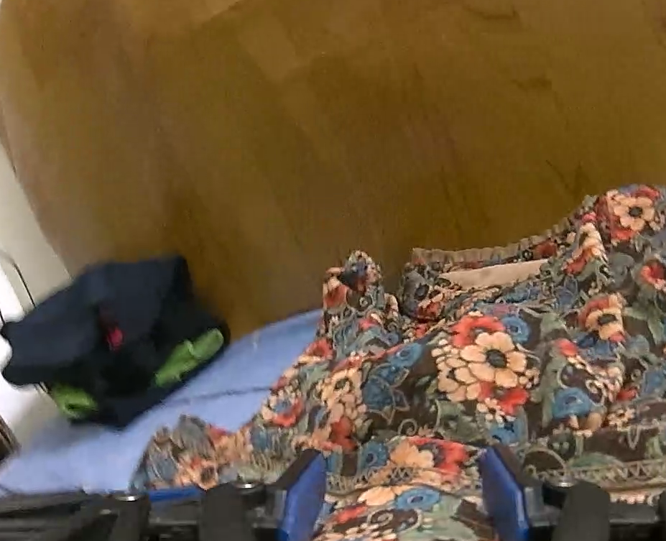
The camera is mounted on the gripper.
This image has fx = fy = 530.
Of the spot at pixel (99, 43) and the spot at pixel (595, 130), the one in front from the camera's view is the spot at pixel (595, 130).
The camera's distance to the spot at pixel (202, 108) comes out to 519mm.
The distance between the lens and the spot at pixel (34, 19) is 589mm.
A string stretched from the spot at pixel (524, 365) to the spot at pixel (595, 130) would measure 239mm.
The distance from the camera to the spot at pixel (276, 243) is 544mm.
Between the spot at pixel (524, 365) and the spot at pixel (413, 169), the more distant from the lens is the spot at pixel (413, 169).
